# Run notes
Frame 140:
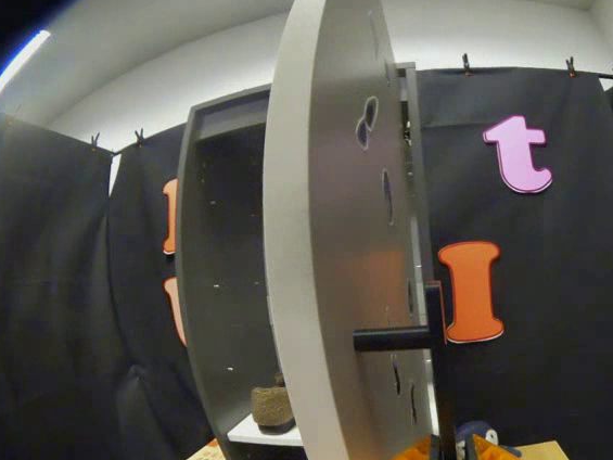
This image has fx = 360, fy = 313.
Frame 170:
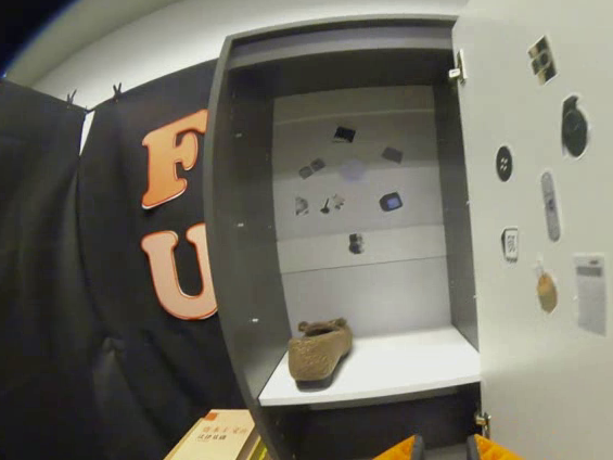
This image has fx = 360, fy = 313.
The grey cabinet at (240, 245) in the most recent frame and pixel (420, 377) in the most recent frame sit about 33.9cm from each other.
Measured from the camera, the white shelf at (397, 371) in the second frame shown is 46.7cm away.
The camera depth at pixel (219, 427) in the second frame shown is 66.1cm.
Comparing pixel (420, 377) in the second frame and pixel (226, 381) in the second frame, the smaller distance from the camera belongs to pixel (420, 377) in the second frame.
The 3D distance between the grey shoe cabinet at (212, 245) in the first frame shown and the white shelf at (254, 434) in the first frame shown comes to 35.0cm.
